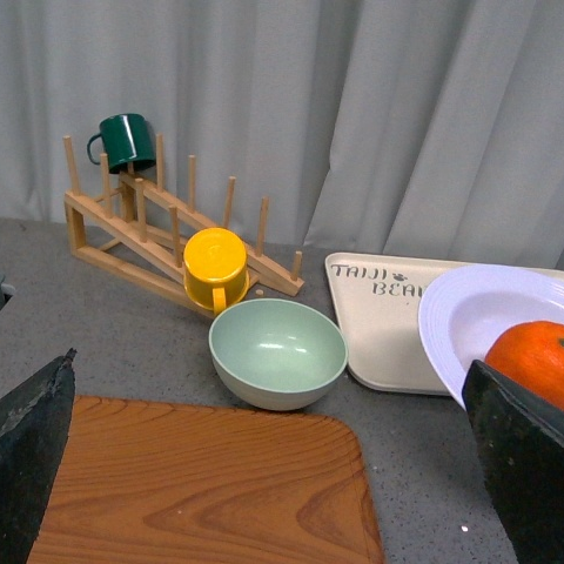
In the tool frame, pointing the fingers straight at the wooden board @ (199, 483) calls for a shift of 28 mm to the left and 265 mm down.
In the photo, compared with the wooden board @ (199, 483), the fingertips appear higher.
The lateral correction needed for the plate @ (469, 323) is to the right.
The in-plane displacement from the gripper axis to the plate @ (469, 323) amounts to 226 mm to the right and 183 mm down.
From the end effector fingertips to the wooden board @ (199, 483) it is 318 mm.
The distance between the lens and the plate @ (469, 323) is 443 mm.
